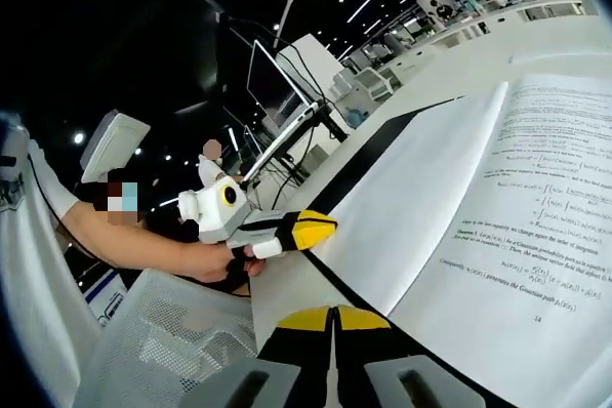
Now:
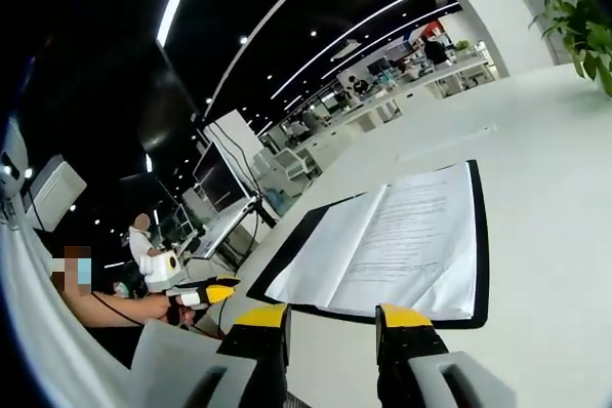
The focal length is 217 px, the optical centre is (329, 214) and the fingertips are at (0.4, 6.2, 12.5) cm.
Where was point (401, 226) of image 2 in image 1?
[565, 144]
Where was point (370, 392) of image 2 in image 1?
out of view
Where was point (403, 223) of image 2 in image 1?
[565, 143]
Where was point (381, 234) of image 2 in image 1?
[526, 153]
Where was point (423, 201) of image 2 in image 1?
[587, 114]
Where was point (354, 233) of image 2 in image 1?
[466, 146]
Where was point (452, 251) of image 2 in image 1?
out of view
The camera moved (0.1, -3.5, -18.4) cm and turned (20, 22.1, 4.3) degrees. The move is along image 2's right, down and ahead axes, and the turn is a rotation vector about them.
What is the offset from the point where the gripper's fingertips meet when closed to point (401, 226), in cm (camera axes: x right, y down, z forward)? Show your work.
In image 1: (565, 144)
Lens distortion: too large to triangulate
Depth by eye ≈ 31.5 cm
Right of the camera ≈ 10.9 cm
Down from the camera ≈ 1.8 cm
From the fingertips = (right, down, depth) - fingertips = (10.9, 1.8, 31.5) - (0.4, 6.2, 12.5) = (10.5, -4.4, 19.0) cm
If I closed now, would that point be between the fingertips? no
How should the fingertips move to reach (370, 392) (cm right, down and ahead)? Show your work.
In image 1: out of view, so can't triangulate
Depth by eye ≈ 15.1 cm
Right of the camera ≈ 3.9 cm
Down from the camera ≈ 16.9 cm
From the fingertips = (right, down, depth) - fingertips = (3.9, 16.9, 15.1) - (0.4, 6.2, 12.5) = (3.5, 10.7, 2.6) cm
If I closed now, would that point be between the fingertips? no
